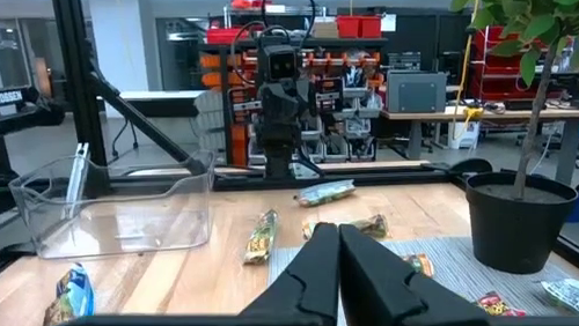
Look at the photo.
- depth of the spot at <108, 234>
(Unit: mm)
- Looks like 511 mm.
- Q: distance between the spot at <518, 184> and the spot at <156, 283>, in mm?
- roughly 450 mm
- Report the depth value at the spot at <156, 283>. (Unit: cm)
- 44.0 cm.
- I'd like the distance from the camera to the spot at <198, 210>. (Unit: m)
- The depth is 0.523 m.
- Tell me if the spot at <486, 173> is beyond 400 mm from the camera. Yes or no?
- yes
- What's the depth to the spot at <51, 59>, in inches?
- Looks like 170.8 in.
